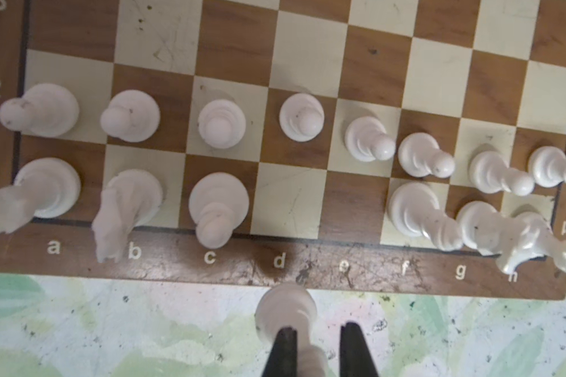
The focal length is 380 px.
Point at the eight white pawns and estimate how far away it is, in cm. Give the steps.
Position in the image: (300, 118)
Edge pixels: (279, 117), (324, 117)
Span in the image = 324 - 279 = 45 px
True span: about 1.6 cm
Distance = focal length * true span / span in the image = 380 * 1.6 / 45 = 13.5 cm
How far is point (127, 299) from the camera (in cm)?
15.1
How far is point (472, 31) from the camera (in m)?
0.150
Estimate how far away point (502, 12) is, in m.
0.151
